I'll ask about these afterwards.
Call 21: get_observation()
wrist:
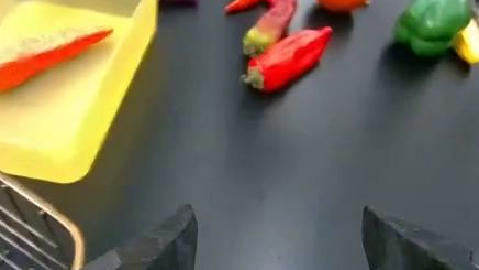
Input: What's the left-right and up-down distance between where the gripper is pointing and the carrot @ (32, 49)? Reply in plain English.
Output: 22.7 cm left and 3.7 cm up to line up with the carrot @ (32, 49).
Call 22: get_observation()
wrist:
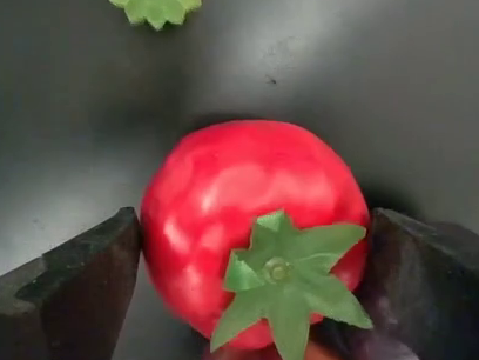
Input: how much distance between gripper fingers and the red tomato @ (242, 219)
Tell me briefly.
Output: About 1.7 cm.
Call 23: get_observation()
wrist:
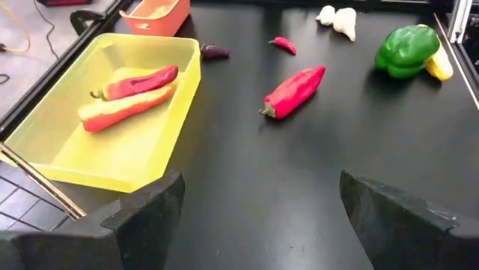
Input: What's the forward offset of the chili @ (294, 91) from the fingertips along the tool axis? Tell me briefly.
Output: 27.4 cm more.
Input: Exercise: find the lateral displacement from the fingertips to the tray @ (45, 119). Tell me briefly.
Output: Estimate: 28.2 cm left.
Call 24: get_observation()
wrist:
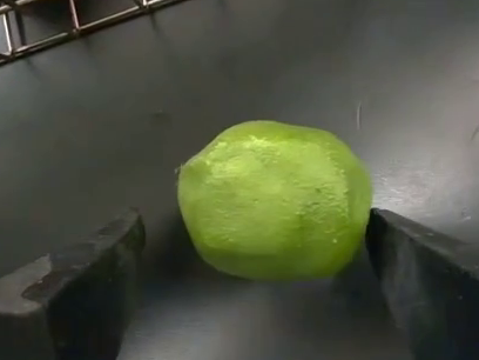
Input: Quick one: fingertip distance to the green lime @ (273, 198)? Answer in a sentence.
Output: The fingertips are 1.9 cm from the green lime @ (273, 198).
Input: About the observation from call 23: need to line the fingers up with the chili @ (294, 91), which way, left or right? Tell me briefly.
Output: Going by the photo, right.
